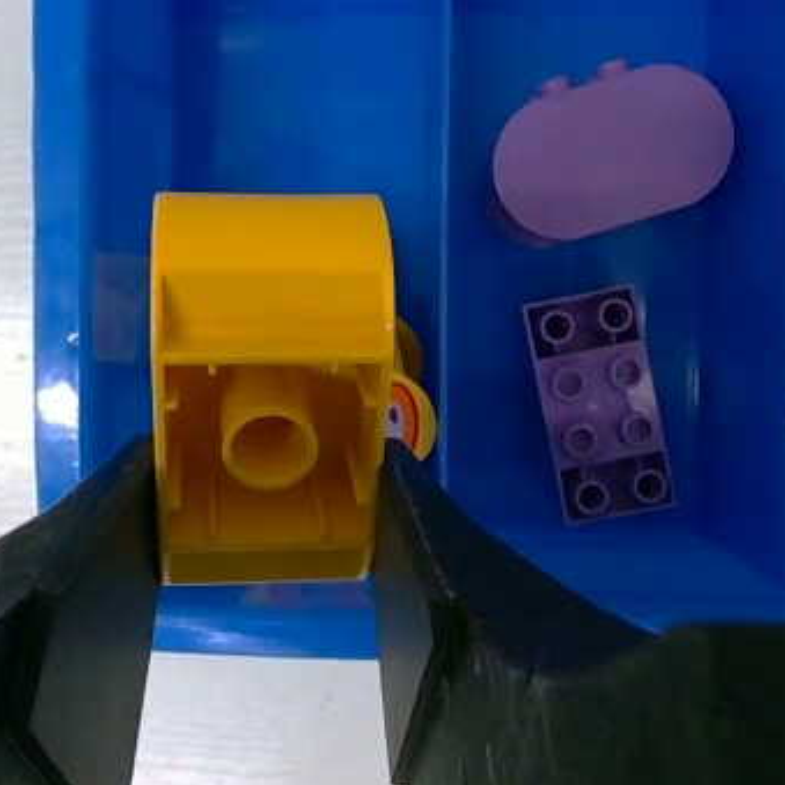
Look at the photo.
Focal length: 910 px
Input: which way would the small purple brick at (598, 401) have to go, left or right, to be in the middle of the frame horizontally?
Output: left
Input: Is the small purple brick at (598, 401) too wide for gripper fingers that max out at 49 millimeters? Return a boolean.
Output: False
